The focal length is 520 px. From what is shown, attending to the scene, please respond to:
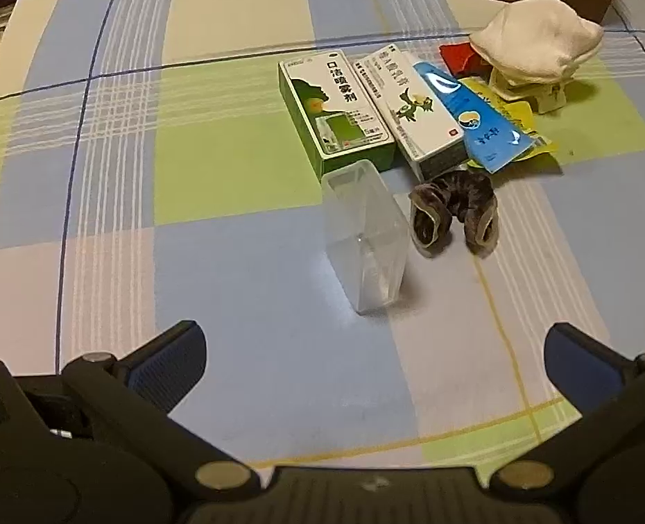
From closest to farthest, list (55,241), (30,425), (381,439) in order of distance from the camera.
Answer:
(30,425)
(381,439)
(55,241)

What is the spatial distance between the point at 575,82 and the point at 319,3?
0.890 ft

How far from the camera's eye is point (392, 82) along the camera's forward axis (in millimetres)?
367

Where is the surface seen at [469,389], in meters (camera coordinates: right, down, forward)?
(0.089, 0.081, 0.307)

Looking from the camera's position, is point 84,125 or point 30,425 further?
point 84,125

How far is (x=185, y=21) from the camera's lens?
0.47 m

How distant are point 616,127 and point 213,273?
374 mm

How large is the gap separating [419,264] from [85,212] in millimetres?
252

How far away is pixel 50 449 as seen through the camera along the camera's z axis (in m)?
0.07

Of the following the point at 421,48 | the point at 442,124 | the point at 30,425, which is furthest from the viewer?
the point at 421,48

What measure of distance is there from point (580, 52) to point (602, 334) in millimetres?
237

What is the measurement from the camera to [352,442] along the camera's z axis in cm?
29.3

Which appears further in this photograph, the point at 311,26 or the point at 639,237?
the point at 311,26

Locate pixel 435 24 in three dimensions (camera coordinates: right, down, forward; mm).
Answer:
(111, -237, 472)

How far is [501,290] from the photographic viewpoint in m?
0.34

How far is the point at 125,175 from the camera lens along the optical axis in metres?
0.39

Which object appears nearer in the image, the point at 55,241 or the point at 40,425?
the point at 40,425

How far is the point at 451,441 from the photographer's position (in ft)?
0.96

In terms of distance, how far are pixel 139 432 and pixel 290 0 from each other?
50.5 cm

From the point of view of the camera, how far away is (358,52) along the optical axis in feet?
1.48

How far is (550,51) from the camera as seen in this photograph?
373mm

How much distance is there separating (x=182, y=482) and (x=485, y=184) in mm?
312

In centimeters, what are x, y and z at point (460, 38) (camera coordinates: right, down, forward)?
(13.4, -21.9, 46.3)
